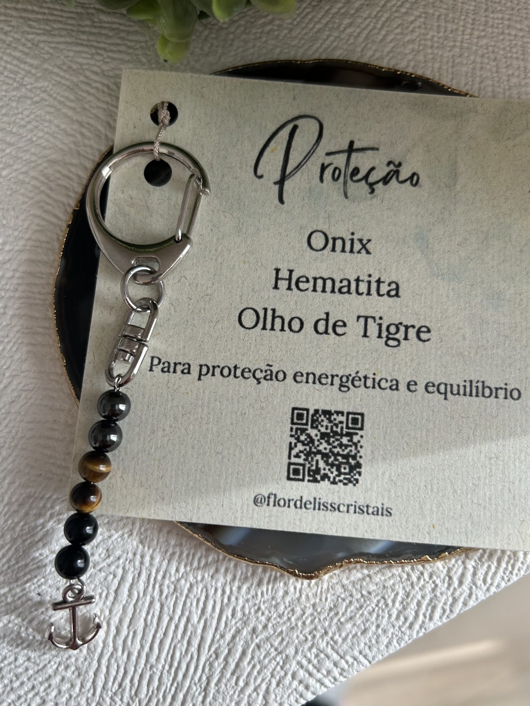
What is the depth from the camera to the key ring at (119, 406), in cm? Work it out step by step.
Edges: (171, 145), (49, 640)
Physical size across the view ~ 12.0 cm
Apparent size = sqrt((171 - 49)**2 + (640 - 145)**2) = 510 px
Focal length ~ 530 px
Depth = focal length * physical size / apparent size = 530 * 12.0 / 510 = 12.5 cm
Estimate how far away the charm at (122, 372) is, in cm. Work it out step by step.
Edges: (174, 147), (49, 638)
Physical size across the view ~ 12.0 cm
Apparent size = sqrt((174 - 49)**2 + (638 - 147)**2) = 507 px
Depth = focal length * physical size / apparent size = 530 * 12.0 / 507 = 12.5 cm
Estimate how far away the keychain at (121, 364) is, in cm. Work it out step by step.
Edges: (174, 144), (51, 641)
Physical size across the view ~ 12.1 cm
Apparent size = sqrt((174 - 51)**2 + (641 - 144)**2) = 512 px
Depth = focal length * physical size / apparent size = 530 * 12.1 / 512 = 12.5 cm
